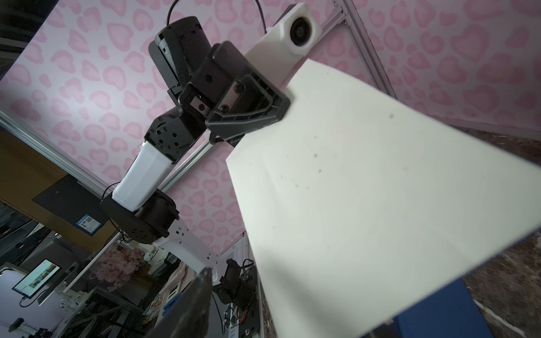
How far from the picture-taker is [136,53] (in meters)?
0.609

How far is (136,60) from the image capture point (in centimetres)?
61.4

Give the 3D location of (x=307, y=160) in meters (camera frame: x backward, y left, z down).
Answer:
(-0.092, -0.019, -0.004)

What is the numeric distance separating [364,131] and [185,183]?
803 millimetres

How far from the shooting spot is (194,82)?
162 mm

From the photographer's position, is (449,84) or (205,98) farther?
(449,84)

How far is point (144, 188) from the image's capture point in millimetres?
332

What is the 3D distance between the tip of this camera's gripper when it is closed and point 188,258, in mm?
440

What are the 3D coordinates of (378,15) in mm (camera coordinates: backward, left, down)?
(-538, -315, -410)

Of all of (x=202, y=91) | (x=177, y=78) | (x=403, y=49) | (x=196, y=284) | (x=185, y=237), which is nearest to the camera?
(x=196, y=284)

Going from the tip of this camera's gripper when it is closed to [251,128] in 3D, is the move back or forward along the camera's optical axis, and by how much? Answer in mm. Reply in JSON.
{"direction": "forward", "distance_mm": 51}

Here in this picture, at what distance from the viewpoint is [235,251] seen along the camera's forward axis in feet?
2.702

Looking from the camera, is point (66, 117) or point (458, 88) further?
point (66, 117)

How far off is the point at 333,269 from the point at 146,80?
2.568ft

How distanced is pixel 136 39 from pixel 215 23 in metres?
0.251

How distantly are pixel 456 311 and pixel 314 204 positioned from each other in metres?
0.394

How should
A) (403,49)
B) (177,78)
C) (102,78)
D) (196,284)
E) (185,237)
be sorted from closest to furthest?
1. (196,284)
2. (177,78)
3. (185,237)
4. (403,49)
5. (102,78)

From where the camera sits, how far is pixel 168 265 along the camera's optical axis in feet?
4.193

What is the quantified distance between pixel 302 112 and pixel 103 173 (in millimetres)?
896

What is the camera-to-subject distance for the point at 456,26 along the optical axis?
39.6cm

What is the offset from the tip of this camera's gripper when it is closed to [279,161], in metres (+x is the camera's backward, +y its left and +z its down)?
(-0.013, -0.006, -0.055)

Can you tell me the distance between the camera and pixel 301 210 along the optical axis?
0.082 metres

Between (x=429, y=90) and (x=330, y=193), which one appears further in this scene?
(x=429, y=90)

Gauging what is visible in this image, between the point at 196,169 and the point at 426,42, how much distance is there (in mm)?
803

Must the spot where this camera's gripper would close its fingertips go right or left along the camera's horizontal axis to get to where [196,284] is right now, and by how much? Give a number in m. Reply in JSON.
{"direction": "left", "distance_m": 0.029}

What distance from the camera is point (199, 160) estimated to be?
753 millimetres

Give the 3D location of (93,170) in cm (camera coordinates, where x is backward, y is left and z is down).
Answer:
(-71.6, 66.3, 0.2)
